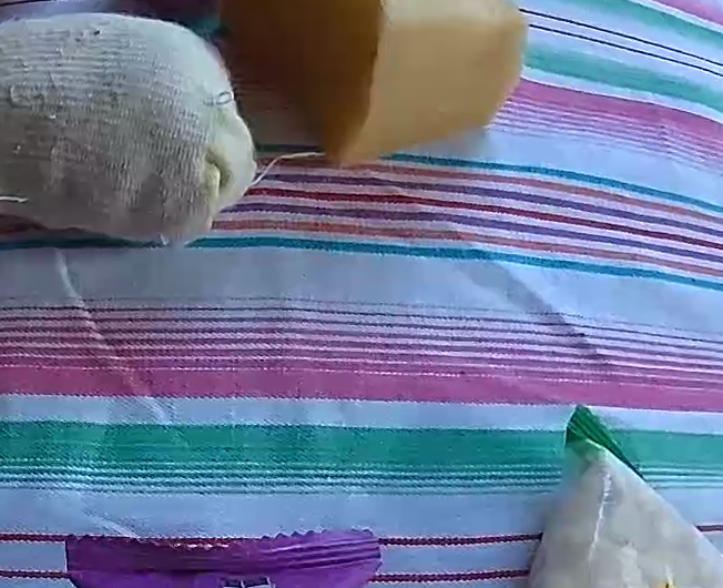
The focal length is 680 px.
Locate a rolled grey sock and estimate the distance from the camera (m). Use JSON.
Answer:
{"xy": [77, 127], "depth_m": 0.130}

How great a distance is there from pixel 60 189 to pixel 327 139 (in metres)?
0.071

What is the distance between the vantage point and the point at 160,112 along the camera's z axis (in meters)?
0.133

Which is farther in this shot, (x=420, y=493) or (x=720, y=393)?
(x=720, y=393)

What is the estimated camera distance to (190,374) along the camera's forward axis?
0.147m

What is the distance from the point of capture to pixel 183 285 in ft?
0.516

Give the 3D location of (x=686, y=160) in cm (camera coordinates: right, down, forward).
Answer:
(11.4, -5.2, 21.7)

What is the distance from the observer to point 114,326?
0.149 m

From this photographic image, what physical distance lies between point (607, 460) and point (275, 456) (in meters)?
0.072

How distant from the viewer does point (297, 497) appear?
0.139m

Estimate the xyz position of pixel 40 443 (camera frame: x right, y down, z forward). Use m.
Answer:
(-0.069, 0.030, 0.132)

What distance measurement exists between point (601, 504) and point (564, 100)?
0.138 meters

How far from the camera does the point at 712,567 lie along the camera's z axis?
130 mm

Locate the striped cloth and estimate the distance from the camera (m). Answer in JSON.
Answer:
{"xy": [242, 364], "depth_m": 0.151}

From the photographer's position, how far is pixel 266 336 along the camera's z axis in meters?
0.155

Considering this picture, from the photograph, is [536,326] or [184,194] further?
[536,326]

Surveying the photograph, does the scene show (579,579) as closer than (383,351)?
Yes

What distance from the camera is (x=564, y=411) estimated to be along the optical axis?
0.162 meters

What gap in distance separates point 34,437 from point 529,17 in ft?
0.705
